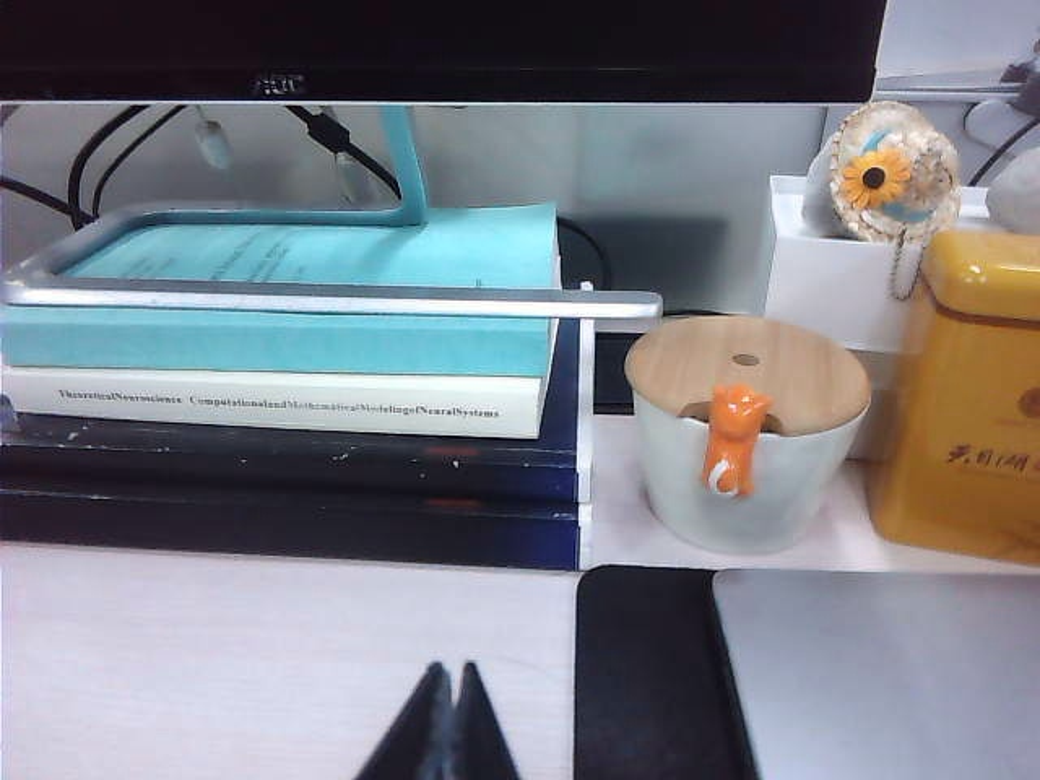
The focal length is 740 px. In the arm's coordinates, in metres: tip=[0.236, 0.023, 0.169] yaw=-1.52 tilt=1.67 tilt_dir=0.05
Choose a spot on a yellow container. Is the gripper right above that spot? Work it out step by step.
Yellow container: pixel (954, 486)
Where the gripper would land: below the picture
Error right in the picture ≈ 0.188 m
Error up in the picture ≈ 0.207 m
Picture right, in the arm's axes = (cos(yaw), sin(yaw)) = (cos(-1.52), sin(-1.52)) = (0.051, -0.999)
Picture up, in the arm's axes = (-sin(yaw), cos(yaw)) = (0.999, 0.051)
Move = error right × picture right + error up × picture up = 0.188 × (0.051, -0.999) + 0.207 × (0.999, 0.051) = (0.216, -0.177) m
Target = tip + move = (0.236, 0.023) + (0.216, -0.177) = (0.452, -0.154) m
Distance to move = √(0.216² + (-0.177)²) = 0.279 m
Lined up (within 0.02 m)? 0.279 ≥ 0.02, so no
